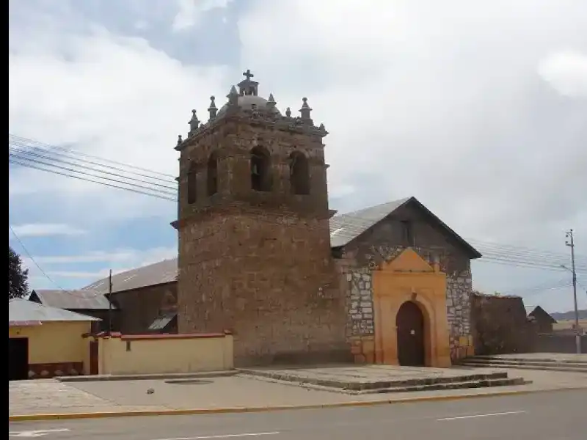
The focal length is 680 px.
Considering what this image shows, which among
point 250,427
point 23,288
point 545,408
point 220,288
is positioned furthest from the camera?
point 23,288

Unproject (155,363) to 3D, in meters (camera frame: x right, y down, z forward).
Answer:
(-4.18, 4.36, 20.76)

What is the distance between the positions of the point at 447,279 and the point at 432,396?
11.6 meters

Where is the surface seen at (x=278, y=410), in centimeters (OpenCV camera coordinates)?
(-30, 378, 1353)

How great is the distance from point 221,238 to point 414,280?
7643mm

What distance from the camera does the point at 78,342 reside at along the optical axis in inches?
924

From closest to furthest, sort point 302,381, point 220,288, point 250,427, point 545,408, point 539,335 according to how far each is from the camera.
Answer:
point 250,427 < point 545,408 < point 302,381 < point 220,288 < point 539,335

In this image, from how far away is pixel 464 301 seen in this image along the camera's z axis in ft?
89.7

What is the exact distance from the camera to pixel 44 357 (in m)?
22.8

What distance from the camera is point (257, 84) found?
2633 centimetres

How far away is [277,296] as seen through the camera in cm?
2312

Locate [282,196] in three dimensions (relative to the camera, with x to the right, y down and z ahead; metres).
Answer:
(-0.40, -0.81, 24.01)

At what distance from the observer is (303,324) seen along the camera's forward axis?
23.5m

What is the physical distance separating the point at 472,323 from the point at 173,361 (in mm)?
12874

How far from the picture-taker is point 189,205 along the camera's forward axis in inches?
1010

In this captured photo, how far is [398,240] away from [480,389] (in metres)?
9.11

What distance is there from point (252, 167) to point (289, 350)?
21.5ft

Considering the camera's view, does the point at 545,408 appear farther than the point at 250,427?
Yes

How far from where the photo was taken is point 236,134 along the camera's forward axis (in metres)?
23.4

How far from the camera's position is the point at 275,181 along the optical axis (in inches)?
946

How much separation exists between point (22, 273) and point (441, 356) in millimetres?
29801

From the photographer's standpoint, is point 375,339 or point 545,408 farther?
point 375,339

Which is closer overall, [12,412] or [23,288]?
[12,412]
